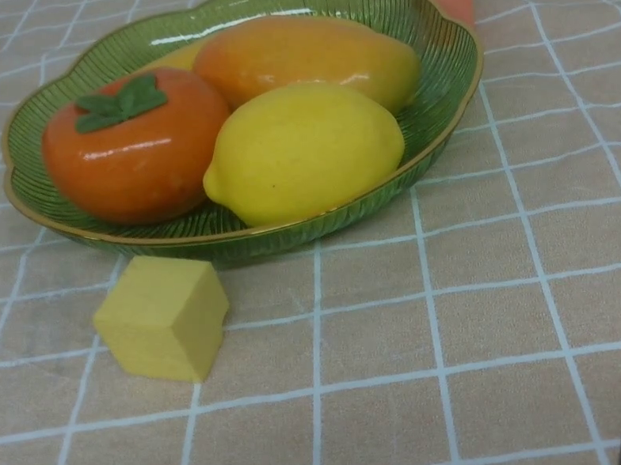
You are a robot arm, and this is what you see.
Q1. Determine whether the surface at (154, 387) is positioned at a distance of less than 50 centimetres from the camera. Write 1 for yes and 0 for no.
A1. 1

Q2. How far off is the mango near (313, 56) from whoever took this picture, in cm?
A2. Approx. 35 centimetres

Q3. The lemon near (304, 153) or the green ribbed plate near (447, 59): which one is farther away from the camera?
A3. The green ribbed plate

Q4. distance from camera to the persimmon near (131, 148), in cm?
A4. Approx. 32 centimetres

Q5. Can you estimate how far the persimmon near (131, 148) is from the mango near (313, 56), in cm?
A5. Approx. 9 centimetres

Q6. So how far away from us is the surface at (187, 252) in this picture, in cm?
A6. Approx. 30 centimetres

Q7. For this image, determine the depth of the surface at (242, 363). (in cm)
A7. Approx. 29 centimetres

